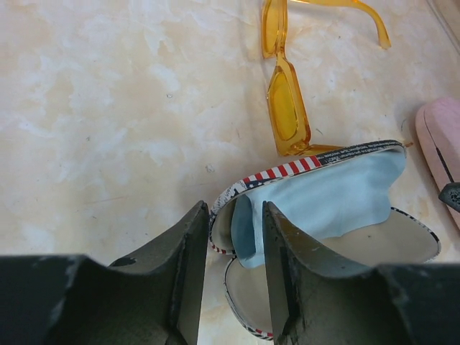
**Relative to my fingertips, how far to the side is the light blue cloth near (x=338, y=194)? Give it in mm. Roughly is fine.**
right: 74 millimeters

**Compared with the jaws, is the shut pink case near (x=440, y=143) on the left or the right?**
right

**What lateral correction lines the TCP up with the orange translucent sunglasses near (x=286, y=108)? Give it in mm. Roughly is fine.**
right: 36 millimeters

